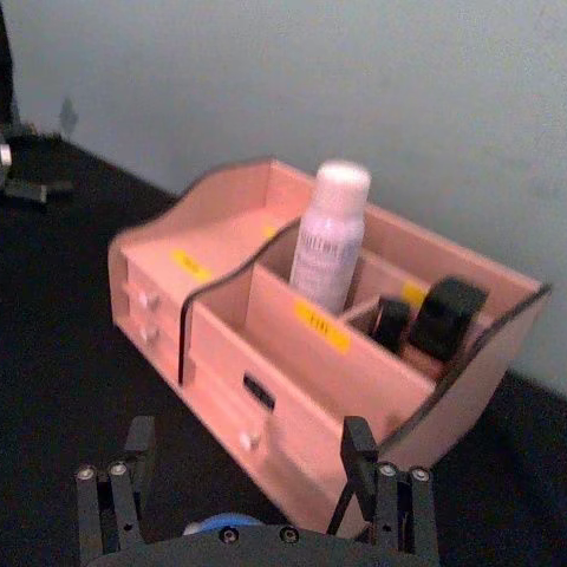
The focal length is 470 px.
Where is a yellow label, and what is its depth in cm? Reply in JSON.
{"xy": [318, 321], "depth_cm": 31.9}
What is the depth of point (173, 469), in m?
0.328
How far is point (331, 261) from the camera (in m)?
0.315
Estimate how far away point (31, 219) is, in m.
0.620
